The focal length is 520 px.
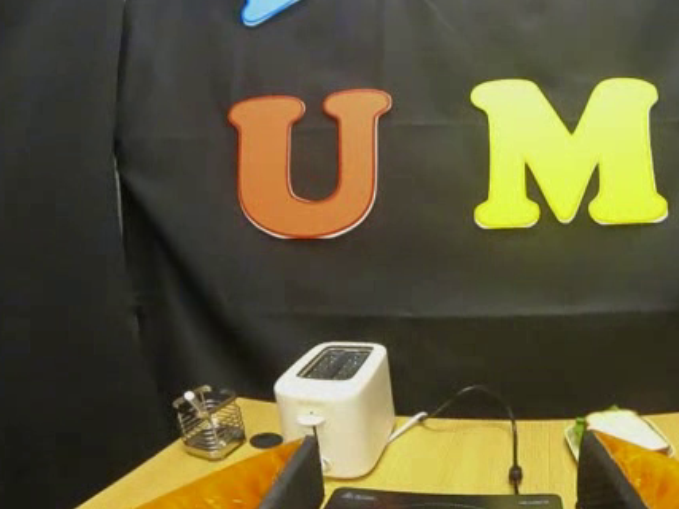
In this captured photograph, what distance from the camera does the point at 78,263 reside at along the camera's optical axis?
0.89 meters

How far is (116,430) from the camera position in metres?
0.93

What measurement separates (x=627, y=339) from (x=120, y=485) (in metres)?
0.86

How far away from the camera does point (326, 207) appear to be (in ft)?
2.97

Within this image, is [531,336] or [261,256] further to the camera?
[261,256]

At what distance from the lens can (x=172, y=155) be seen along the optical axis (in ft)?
3.16

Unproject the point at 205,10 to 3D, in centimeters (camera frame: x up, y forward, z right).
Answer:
(55.9, 92.7, -30.8)

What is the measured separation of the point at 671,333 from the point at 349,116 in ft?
2.38

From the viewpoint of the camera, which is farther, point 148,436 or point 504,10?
point 148,436

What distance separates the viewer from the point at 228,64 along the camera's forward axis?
92.5 centimetres

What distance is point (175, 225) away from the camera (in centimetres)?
97.3

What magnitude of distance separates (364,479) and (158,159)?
0.76 metres

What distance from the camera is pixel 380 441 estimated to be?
71.3cm

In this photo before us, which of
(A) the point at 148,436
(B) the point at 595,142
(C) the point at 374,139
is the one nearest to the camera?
(B) the point at 595,142

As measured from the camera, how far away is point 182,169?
960 mm

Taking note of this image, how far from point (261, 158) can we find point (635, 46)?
0.72m

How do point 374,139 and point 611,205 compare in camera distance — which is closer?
point 611,205

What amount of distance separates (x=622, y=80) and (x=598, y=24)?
0.13 m

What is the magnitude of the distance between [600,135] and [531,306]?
357mm

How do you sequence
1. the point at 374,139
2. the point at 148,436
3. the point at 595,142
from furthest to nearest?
1. the point at 148,436
2. the point at 374,139
3. the point at 595,142

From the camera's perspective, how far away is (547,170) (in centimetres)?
79.3

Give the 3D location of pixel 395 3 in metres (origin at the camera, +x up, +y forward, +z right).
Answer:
(0.520, 0.828, 0.080)

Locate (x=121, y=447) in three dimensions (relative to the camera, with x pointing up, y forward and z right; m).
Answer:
(-0.454, 0.935, -0.482)
